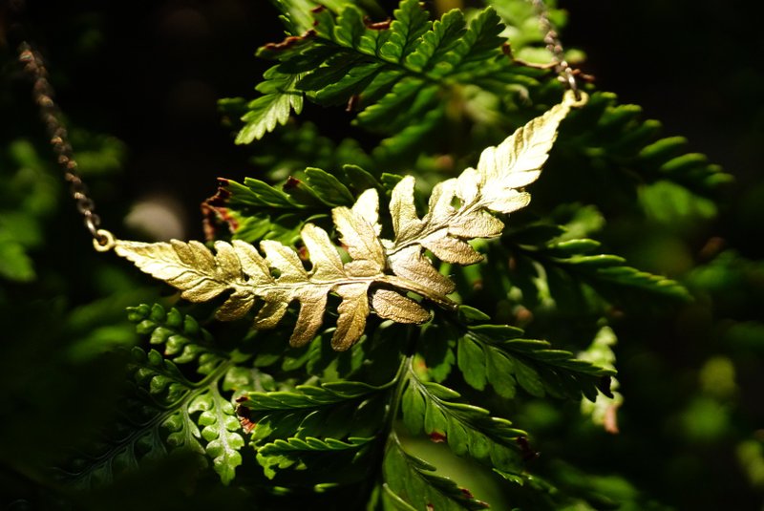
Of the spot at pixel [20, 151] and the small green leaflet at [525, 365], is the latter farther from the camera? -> nope
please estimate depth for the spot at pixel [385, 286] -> 10.9 centimetres
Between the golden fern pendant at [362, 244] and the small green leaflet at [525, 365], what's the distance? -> 2.5 centimetres
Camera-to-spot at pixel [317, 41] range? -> 11.3 centimetres
